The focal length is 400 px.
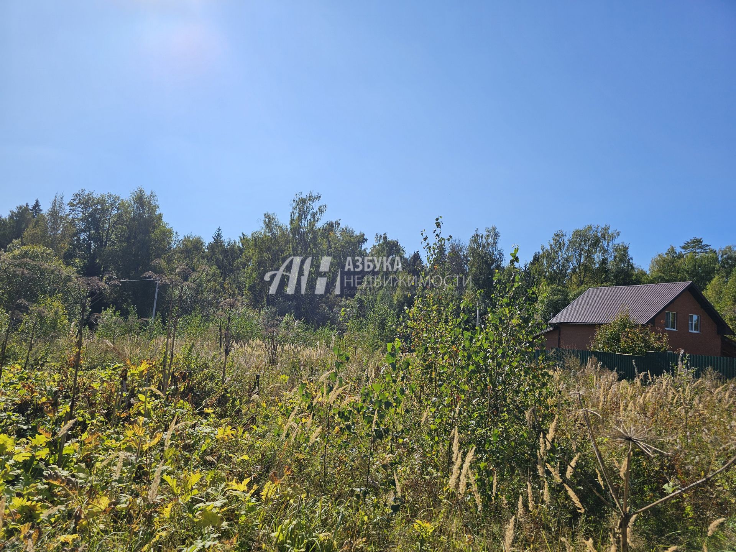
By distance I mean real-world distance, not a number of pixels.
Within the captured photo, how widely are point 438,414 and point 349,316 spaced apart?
11146mm

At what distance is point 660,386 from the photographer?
5.50m

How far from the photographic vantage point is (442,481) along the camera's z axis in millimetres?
3133

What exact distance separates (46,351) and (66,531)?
5.41 metres

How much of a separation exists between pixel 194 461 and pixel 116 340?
6.75 metres

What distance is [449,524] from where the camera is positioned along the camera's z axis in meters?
2.68

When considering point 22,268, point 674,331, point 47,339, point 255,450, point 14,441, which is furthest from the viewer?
point 674,331

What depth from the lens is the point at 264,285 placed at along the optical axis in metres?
34.5

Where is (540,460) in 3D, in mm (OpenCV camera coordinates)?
(1138, 1221, 2617)

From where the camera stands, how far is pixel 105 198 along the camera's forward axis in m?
35.6

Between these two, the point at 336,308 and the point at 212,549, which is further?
the point at 336,308

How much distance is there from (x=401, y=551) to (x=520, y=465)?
5.17 feet

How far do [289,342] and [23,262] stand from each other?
8.01 meters

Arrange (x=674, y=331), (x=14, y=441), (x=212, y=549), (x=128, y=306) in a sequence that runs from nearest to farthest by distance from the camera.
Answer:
(x=212, y=549), (x=14, y=441), (x=674, y=331), (x=128, y=306)

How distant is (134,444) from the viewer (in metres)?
2.58

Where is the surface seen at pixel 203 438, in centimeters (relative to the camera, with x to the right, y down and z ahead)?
(-135, 133, 325)

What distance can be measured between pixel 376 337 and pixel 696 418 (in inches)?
350

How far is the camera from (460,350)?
360 centimetres

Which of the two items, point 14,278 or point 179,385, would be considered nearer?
point 179,385

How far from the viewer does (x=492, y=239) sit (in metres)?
42.2

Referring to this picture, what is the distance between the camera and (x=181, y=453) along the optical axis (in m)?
2.99

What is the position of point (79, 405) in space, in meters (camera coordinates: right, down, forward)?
(-2.60, 1.17, 3.58)

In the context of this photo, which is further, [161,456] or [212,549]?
[161,456]
